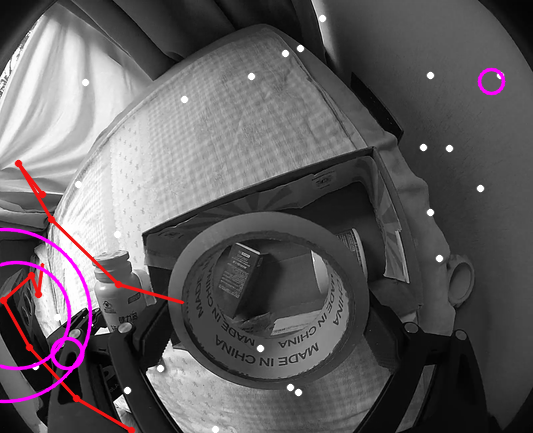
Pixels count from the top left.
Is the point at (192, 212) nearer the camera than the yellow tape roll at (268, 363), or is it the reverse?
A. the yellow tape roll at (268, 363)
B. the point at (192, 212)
A
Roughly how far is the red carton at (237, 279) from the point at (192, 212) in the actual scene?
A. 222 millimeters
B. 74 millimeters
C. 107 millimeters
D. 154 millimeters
C
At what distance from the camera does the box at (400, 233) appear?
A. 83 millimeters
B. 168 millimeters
B
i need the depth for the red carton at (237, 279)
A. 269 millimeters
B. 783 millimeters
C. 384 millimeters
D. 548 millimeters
A
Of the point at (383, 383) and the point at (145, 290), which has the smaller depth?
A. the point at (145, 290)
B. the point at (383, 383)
B
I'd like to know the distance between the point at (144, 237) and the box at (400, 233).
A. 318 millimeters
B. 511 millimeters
A
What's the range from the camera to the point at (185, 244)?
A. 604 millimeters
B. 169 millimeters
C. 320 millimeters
C
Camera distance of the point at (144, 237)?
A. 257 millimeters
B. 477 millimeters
A
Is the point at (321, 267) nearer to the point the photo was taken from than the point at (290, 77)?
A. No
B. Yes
B
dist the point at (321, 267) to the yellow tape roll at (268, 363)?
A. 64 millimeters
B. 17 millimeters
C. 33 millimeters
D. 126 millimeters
D
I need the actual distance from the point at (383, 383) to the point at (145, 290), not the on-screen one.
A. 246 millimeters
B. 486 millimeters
B
